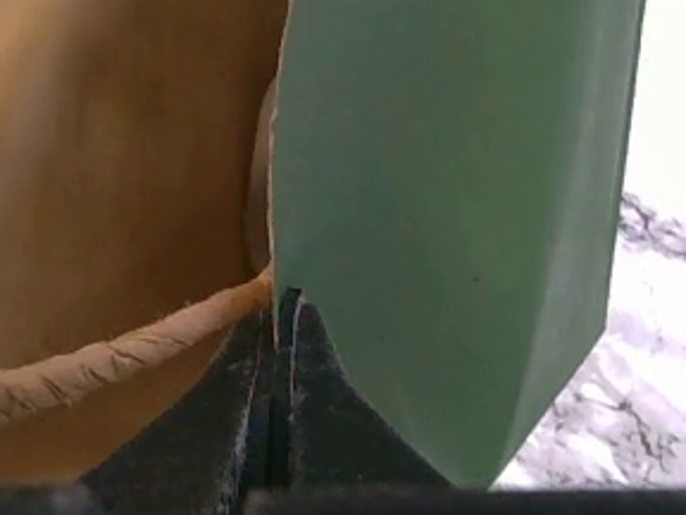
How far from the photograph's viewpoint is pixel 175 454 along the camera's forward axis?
87 mm

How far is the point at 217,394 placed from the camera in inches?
4.09

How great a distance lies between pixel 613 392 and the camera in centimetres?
40.0

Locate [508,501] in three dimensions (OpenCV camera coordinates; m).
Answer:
(0.006, 0.009, 0.035)

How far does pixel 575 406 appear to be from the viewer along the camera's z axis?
40.4cm

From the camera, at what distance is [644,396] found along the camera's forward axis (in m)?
0.40

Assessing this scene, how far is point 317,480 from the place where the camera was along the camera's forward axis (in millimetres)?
81

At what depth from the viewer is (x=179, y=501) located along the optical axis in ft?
0.24

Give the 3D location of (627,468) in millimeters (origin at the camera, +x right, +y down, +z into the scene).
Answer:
(121, 90, 407)

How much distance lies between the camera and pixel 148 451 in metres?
0.09

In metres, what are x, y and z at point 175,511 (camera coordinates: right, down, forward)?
(-0.013, 0.019, 0.073)

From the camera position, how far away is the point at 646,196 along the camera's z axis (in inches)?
14.97

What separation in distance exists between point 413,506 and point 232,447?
0.06m
